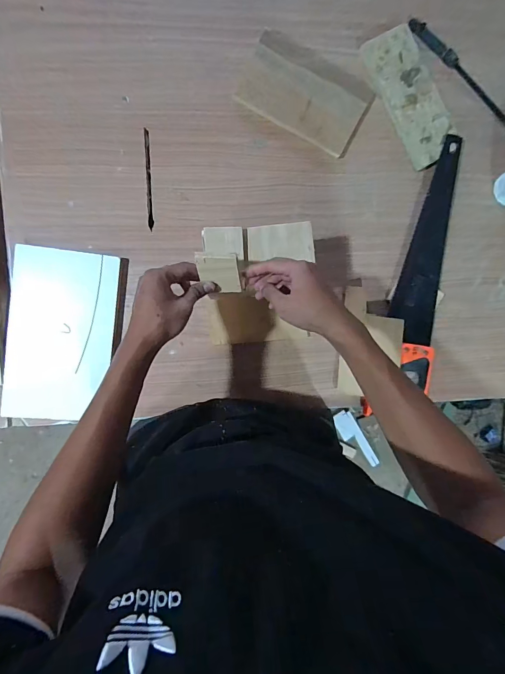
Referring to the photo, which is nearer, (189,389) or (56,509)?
(56,509)

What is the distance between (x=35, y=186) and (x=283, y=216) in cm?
42.7

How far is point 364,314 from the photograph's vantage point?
64.0 centimetres

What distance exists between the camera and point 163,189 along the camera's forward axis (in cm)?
60.9

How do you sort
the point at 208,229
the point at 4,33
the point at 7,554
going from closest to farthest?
the point at 7,554, the point at 208,229, the point at 4,33

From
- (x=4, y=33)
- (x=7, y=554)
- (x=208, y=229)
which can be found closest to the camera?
(x=7, y=554)

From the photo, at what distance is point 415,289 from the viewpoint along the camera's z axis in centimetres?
64.2

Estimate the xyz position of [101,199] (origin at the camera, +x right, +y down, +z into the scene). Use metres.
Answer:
(-0.262, -0.238, 0.600)

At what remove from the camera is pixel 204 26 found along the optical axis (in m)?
0.59

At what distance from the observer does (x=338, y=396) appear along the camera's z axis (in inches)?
25.72

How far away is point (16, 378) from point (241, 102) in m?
0.61

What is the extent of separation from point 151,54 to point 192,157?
6.81 inches

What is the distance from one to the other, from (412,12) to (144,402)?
2.795 feet

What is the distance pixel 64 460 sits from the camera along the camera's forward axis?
0.34 metres

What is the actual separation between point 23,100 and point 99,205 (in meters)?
0.20

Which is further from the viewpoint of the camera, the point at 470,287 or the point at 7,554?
the point at 470,287

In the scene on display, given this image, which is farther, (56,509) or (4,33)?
(4,33)

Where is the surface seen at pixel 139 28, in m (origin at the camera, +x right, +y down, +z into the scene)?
(-0.190, -0.517, 0.581)

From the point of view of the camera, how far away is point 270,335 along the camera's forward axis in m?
0.63

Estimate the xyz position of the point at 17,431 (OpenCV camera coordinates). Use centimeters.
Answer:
(-88.6, 35.7, 130.4)

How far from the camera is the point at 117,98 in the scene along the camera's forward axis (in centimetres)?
58.9

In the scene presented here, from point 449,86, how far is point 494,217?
25.1 centimetres

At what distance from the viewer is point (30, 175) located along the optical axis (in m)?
0.58
